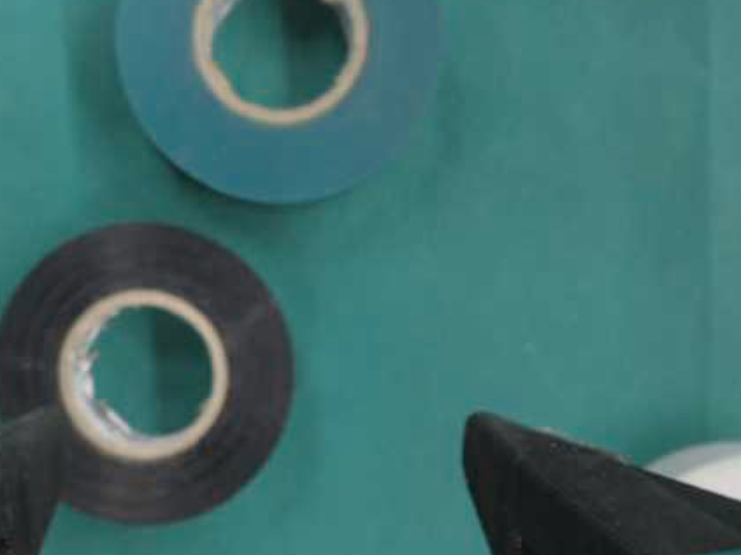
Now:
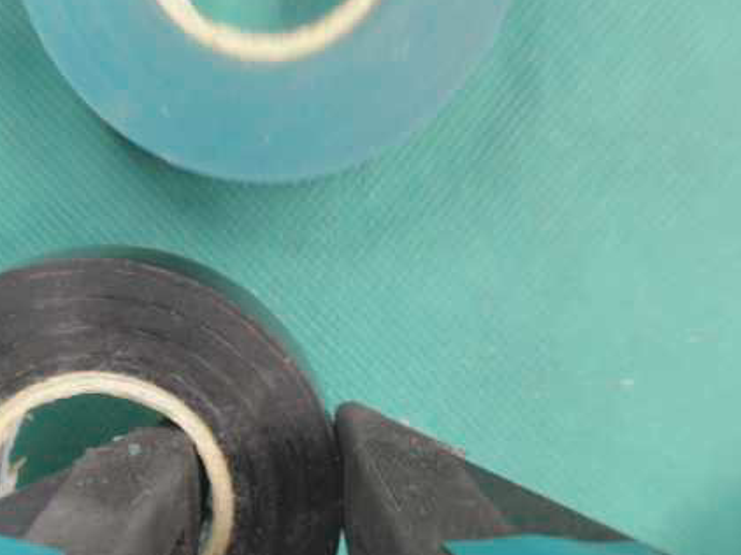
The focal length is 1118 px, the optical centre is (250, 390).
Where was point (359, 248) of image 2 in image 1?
[342, 253]
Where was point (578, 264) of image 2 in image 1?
[492, 265]
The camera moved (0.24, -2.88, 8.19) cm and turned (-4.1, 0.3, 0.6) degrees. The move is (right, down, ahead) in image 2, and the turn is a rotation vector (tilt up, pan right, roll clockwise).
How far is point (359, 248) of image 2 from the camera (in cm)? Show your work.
Match in image 1: (342, 253)
Lens distortion: small
With the camera's turn undone = (342, 253) rotated by (4.1, -0.3, -0.6) degrees = (335, 170)
Shift in y = 170 - 248 = -78 px
Pixels from centre = 170 - 390 = -220 px
Depth = (focal length × move down - pixels from centre × move ahead) / shift = (1118 × (-2.88) - (-220) × 8.19) / (-78) = (-3219.84 - (-1801.8)) / (-78) = -1418.04 / (-78) = 18.2 cm
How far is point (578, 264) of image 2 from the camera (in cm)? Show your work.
Match in image 1: (492, 265)
Lens distortion: small
With the camera's turn undone = (492, 265) rotated by (4.1, -0.3, -0.6) degrees = (487, 181)
Shift in x = 487 - 578 = -91 px
Pixels from centre = 487 - 250 = 237 px
Depth = (focal length × move right - pixels from centre × move ahead) / shift = (1118 × 0.24 - 237 × 8.19) / (-91) = (268.32 - 1941.03) / (-91) = -1672.71 / (-91) = 18.4 cm
